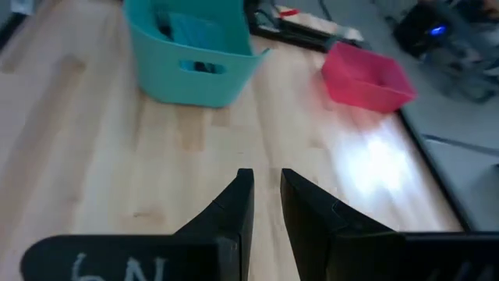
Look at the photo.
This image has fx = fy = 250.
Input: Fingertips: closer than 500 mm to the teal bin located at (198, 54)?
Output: yes
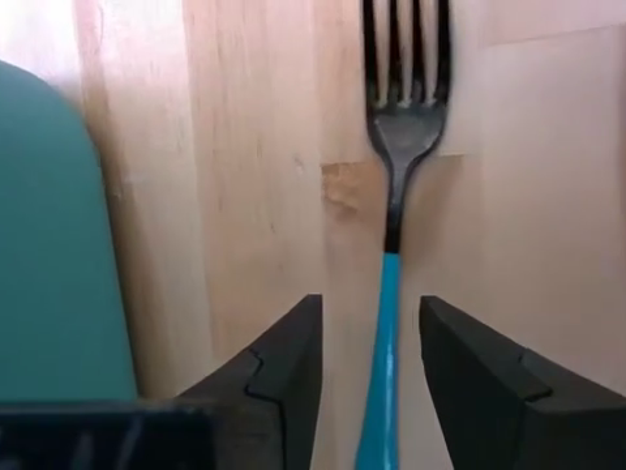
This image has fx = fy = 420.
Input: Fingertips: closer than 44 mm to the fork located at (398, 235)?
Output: yes
